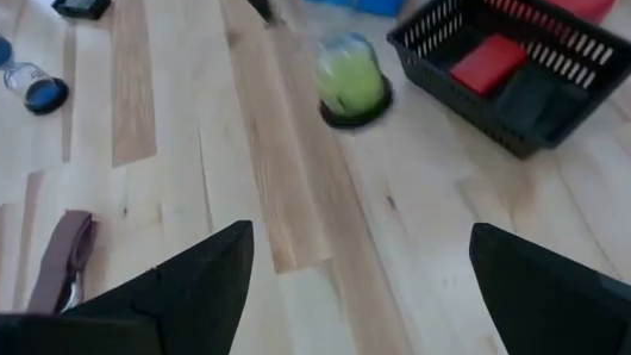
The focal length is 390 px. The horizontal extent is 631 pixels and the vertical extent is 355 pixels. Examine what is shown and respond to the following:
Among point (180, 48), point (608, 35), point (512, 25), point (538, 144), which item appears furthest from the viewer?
point (180, 48)

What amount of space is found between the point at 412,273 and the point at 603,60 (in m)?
0.22

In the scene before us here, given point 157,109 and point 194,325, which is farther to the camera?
point 157,109

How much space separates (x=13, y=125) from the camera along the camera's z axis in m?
0.42

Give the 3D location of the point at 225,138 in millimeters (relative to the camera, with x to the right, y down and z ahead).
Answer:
(-84, -36, 364)

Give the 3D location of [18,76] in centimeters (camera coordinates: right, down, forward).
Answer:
(-29.8, -10.1, 39.3)

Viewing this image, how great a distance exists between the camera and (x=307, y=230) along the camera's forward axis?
309mm

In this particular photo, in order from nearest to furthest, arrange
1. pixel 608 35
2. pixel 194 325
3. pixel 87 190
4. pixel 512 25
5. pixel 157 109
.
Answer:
1. pixel 194 325
2. pixel 608 35
3. pixel 512 25
4. pixel 87 190
5. pixel 157 109

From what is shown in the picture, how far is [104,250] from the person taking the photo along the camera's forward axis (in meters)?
0.33

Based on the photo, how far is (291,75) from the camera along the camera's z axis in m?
0.39

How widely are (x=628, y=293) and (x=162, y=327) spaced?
3.06 inches

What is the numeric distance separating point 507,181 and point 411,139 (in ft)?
0.27

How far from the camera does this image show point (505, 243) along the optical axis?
0.09 meters

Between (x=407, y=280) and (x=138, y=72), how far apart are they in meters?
0.35

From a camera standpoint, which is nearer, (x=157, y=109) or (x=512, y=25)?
(x=512, y=25)

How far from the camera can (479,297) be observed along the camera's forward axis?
0.27 meters

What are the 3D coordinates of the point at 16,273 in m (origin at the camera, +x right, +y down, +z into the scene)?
(-0.258, 0.082, 0.339)

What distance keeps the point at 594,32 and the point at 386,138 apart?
17.5cm

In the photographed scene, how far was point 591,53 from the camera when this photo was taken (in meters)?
0.29

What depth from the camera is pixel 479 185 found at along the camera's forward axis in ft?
0.99

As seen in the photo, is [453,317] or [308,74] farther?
[308,74]

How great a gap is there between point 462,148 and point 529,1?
0.430 feet

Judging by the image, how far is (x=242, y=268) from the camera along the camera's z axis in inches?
3.78
